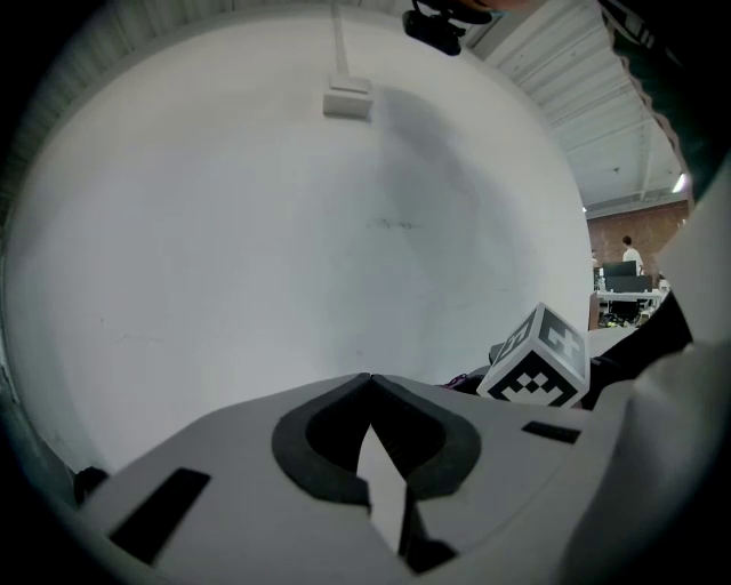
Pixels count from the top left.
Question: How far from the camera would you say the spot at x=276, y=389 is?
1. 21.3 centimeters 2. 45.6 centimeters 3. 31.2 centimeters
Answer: 1

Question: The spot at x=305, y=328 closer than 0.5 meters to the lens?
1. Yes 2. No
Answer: 1

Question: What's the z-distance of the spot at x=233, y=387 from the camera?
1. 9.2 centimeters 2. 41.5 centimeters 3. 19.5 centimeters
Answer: 3

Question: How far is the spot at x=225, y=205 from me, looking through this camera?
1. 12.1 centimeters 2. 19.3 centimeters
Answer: 2

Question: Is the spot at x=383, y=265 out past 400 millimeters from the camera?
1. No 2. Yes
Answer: 1

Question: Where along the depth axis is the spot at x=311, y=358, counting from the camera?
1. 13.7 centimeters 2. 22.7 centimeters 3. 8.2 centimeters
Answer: 2

